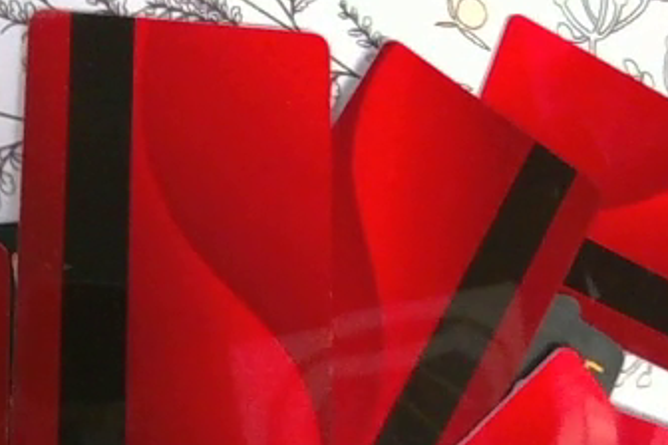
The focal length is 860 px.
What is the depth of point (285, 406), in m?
0.150
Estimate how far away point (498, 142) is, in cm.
16.8
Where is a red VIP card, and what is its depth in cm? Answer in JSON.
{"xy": [177, 151], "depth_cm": 15.0}
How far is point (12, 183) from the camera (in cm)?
14.5
